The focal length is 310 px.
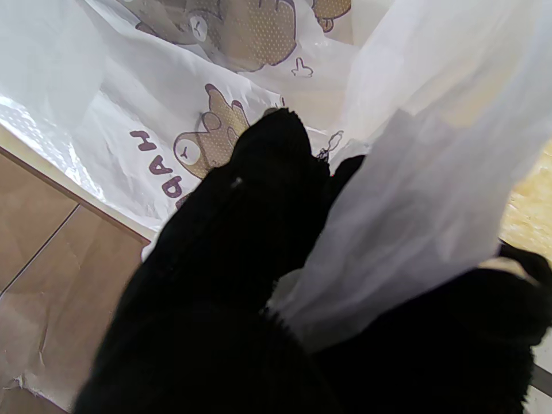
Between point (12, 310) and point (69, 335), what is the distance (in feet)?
0.290

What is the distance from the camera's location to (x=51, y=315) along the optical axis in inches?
18.04

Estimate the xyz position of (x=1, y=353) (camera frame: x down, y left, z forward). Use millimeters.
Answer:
(198, 368, 443)

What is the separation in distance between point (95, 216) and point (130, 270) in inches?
4.12

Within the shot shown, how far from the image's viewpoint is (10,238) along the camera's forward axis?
49.4 cm

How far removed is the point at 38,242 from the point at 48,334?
13.5 centimetres

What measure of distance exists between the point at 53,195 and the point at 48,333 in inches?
8.12

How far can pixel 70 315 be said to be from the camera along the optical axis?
1.504ft

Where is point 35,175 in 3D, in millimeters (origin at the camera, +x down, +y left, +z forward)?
(-49, 380, 527)

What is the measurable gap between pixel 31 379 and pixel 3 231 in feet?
0.717

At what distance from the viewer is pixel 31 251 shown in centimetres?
48.7

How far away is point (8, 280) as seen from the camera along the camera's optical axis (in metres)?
0.474

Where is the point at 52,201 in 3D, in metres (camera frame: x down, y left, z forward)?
(-0.008, 0.345, 0.512)

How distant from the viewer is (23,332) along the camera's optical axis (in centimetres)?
45.2

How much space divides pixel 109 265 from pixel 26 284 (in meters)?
0.114

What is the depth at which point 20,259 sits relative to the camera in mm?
483

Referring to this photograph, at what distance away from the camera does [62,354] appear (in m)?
0.443

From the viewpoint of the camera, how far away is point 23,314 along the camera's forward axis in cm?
45.9
